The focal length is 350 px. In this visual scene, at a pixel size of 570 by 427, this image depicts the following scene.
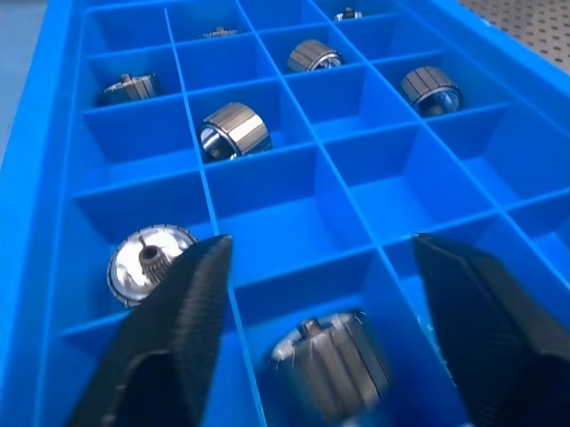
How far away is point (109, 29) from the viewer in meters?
0.230

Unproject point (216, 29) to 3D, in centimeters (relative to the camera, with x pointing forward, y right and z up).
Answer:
(23.9, -4.7, 13.0)

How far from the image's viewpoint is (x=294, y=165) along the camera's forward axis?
157mm

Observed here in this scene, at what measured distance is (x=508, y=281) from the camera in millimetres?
69

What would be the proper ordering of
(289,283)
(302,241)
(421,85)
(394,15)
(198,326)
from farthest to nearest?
(394,15) > (421,85) > (302,241) > (289,283) > (198,326)

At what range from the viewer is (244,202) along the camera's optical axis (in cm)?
16.4

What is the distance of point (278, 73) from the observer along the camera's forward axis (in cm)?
19.0

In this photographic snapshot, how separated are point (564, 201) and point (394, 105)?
8.6cm

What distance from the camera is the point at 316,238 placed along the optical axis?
6.29 inches

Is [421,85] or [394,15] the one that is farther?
[394,15]

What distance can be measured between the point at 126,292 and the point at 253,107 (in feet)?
0.384

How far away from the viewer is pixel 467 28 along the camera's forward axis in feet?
0.615

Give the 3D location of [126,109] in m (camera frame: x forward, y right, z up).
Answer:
(0.173, -0.079, 0.054)

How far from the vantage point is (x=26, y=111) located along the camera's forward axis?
14.0cm

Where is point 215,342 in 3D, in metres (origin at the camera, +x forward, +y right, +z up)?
(0.080, -0.016, -0.030)

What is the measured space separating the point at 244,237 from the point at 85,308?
0.070 m

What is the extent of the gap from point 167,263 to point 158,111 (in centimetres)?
9.1

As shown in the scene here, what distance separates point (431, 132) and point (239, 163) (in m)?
0.087

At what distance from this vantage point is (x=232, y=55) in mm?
219

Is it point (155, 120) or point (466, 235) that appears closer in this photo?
point (466, 235)

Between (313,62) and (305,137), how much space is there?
6.8 cm

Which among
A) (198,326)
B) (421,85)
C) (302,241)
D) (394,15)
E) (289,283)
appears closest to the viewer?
(198,326)

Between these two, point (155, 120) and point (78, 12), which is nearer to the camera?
point (155, 120)
